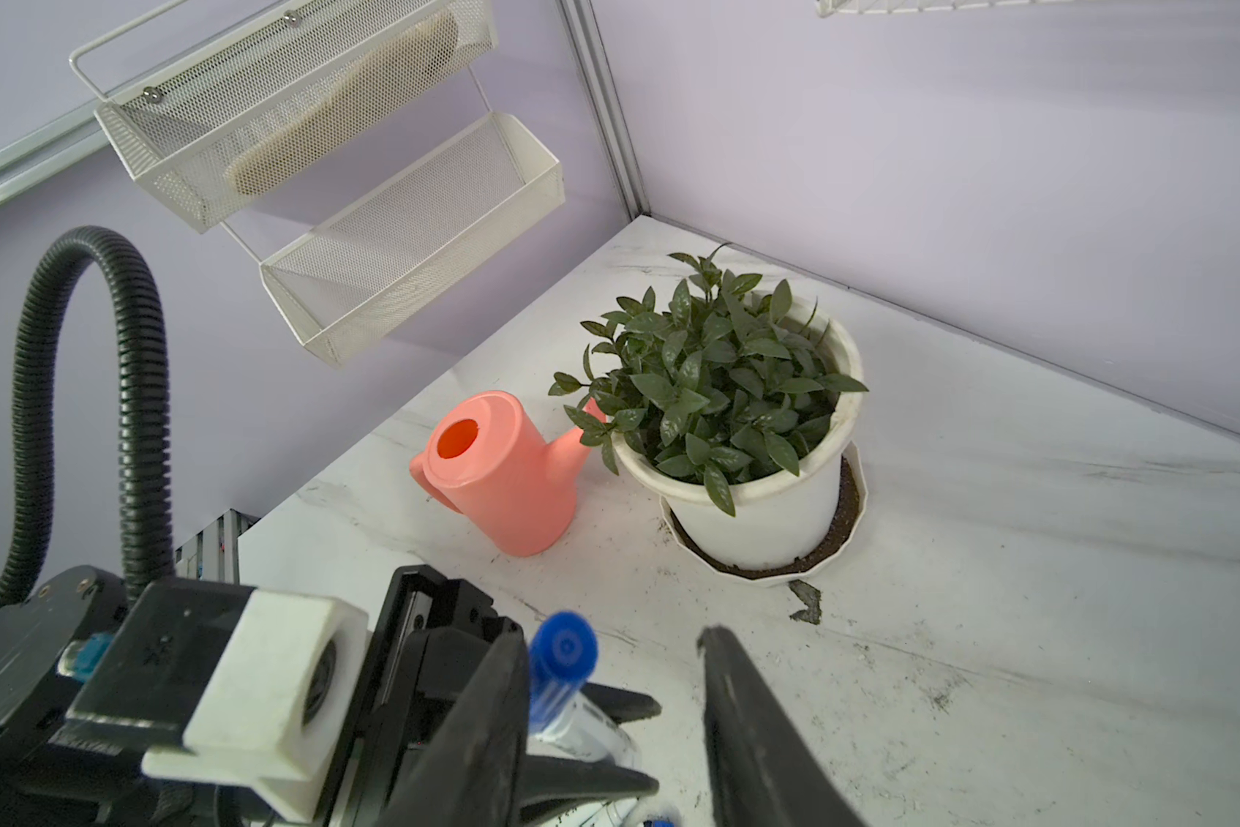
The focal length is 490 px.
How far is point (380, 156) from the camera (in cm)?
58.1
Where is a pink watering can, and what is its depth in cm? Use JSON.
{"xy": [500, 473], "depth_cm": 38.9}
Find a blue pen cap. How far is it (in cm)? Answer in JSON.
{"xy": [560, 663], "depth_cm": 11.1}
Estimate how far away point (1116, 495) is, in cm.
33.3
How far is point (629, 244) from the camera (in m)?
0.758
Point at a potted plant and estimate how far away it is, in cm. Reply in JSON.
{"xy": [743, 436], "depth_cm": 27.0}
